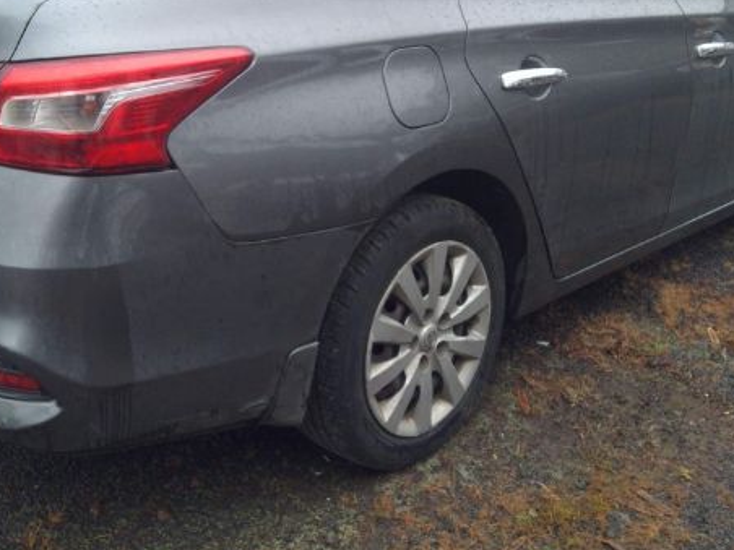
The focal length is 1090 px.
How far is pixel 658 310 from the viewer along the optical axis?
384 centimetres

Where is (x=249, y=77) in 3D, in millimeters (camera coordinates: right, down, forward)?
(-235, -395, 2151)

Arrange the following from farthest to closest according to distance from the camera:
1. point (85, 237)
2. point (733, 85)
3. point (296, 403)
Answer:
point (733, 85), point (296, 403), point (85, 237)

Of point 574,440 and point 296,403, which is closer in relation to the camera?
point 296,403

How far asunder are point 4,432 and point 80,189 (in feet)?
1.71

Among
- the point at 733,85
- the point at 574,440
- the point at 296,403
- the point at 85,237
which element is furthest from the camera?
the point at 733,85

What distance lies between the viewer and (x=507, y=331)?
362 centimetres

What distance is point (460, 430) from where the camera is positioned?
2990 mm

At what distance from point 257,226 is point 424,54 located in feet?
2.06

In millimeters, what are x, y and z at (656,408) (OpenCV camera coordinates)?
(810, 370, 3178)

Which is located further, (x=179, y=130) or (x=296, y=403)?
(x=296, y=403)

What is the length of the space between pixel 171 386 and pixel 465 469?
3.11 ft

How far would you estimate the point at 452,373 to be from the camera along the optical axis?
2830mm

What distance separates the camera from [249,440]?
2912 mm

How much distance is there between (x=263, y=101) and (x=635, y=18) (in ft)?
4.84

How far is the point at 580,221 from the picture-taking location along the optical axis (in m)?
3.13

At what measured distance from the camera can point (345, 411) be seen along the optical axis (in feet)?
8.33

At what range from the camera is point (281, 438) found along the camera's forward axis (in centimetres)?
292

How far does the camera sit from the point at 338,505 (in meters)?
2.65

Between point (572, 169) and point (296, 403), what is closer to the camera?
point (296, 403)

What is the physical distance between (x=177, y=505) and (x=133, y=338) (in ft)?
2.28

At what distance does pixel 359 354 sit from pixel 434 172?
451 millimetres

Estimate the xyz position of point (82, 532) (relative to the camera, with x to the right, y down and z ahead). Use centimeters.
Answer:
(-65, 59, 250)
